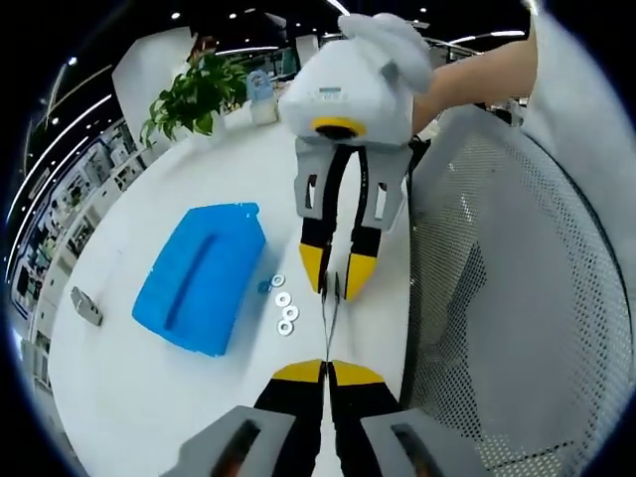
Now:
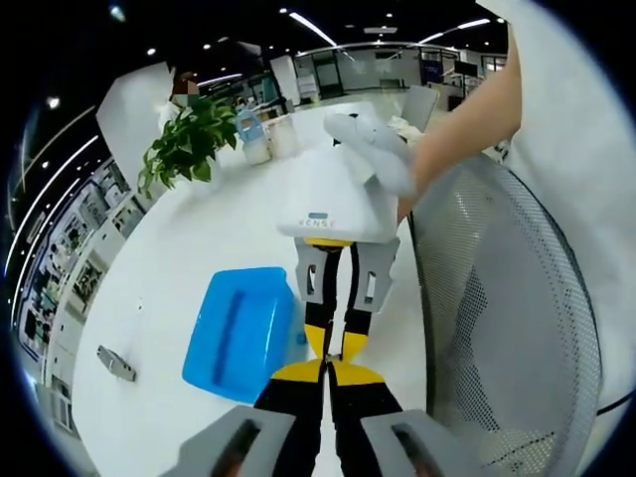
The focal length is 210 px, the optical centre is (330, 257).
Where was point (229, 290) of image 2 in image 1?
[199, 228]
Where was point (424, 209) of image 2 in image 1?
[426, 171]
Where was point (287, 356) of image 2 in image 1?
[246, 304]
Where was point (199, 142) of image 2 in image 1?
[206, 95]
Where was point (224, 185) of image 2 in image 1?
[225, 140]
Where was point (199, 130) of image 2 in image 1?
[208, 84]
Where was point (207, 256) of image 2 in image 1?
[192, 202]
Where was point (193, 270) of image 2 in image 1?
[176, 215]
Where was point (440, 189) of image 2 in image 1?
[445, 151]
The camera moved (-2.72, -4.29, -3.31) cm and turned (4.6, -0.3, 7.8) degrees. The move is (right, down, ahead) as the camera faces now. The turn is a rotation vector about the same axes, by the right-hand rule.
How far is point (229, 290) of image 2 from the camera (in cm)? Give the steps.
In image 1: (199, 228)
Lens distortion: too large to triangulate
Estimated depth ≈ 28.9 cm
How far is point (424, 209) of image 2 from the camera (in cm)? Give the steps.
In image 1: (426, 171)
Lens distortion: too large to triangulate
Estimated depth ≈ 30.4 cm
